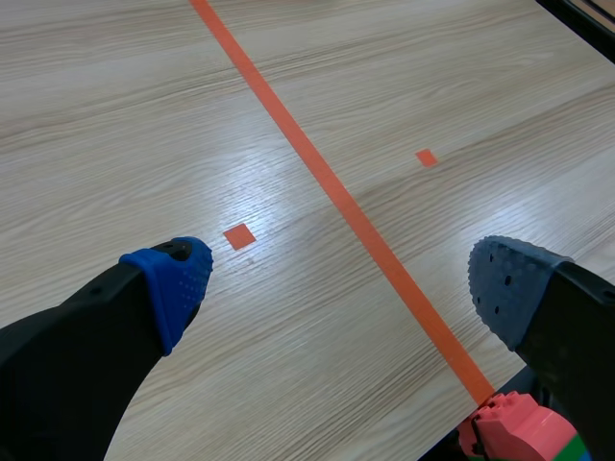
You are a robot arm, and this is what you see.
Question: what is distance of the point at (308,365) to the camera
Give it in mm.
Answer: Approx. 276 mm.

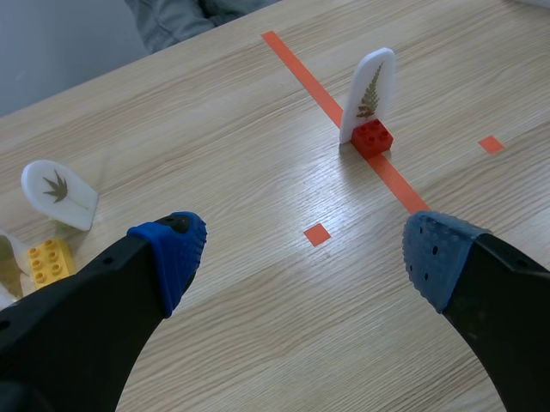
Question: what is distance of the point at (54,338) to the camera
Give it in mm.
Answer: Approx. 66 mm.

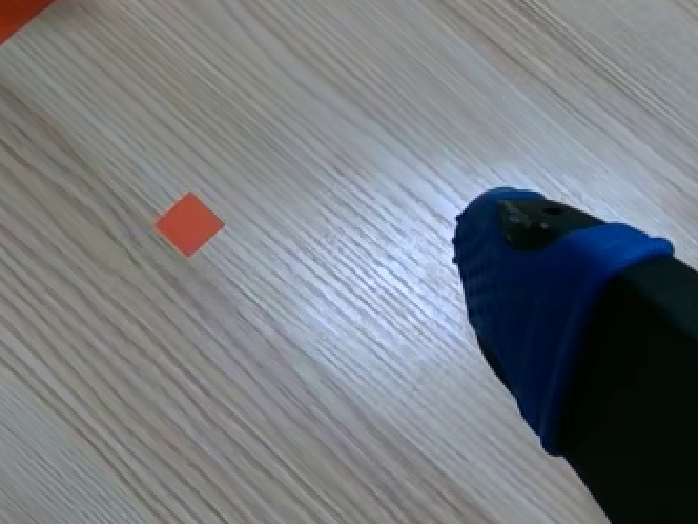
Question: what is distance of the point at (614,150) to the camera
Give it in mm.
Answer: Approx. 383 mm.

